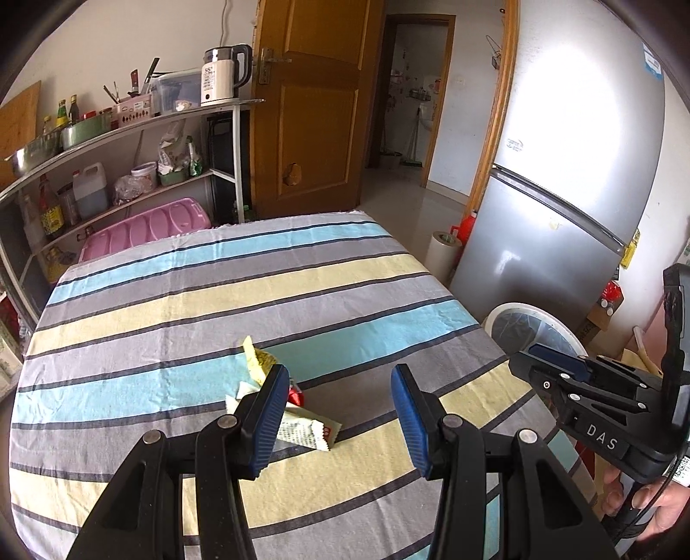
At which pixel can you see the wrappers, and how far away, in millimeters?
(302, 427), 160 millimeters

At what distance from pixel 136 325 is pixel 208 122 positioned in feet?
4.17

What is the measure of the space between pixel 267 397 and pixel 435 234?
1.09 m

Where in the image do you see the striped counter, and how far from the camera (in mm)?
(216, 302), 268 mm

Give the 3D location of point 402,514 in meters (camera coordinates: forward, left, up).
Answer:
(0.135, -0.041, -0.146)

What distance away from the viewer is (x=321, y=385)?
211mm

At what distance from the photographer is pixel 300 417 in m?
0.17

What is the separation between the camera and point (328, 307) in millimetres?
280

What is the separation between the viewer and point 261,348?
0.762ft

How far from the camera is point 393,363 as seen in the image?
234 millimetres

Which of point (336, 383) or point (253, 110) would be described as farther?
point (253, 110)

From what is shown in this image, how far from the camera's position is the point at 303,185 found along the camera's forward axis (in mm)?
1314

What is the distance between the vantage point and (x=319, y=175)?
1.35 metres

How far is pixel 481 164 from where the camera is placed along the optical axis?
104.1 cm

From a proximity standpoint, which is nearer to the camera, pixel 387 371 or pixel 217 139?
pixel 387 371

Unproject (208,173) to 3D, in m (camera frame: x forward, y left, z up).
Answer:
(1.027, 0.629, 0.603)

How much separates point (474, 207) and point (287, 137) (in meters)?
0.99

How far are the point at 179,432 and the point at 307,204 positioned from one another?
141.4 cm

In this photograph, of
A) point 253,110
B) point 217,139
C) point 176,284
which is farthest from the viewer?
point 217,139
